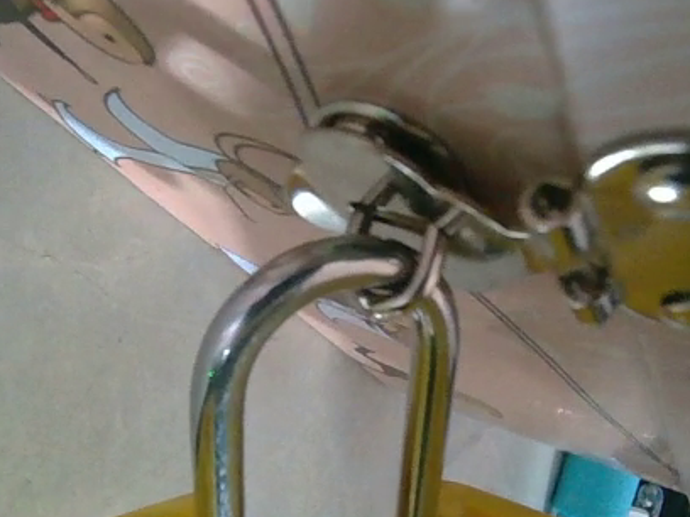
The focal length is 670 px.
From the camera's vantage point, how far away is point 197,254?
4.32 inches

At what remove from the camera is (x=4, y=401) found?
0.284ft

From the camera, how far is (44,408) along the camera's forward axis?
9.2 centimetres

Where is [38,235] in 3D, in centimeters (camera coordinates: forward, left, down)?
(8.6, 4.1, -0.3)

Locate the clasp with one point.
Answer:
[372, 176]

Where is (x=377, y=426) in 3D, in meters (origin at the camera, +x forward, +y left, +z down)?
(0.170, -0.008, 0.043)

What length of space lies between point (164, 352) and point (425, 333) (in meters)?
0.060

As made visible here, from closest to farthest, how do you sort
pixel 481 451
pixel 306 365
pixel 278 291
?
pixel 278 291 → pixel 306 365 → pixel 481 451

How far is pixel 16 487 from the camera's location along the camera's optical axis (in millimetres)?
90

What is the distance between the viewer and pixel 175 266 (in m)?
0.106

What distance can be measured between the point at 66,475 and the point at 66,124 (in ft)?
0.170

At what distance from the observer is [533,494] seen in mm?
295

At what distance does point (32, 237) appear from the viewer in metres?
0.086

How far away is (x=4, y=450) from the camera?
88mm

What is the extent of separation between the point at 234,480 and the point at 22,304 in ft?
0.147

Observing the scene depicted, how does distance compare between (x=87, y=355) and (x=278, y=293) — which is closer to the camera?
(x=278, y=293)

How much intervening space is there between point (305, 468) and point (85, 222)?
8.1 cm

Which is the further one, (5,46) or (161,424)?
(161,424)

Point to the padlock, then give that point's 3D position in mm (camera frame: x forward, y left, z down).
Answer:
(217, 455), at (57, 11, 17)
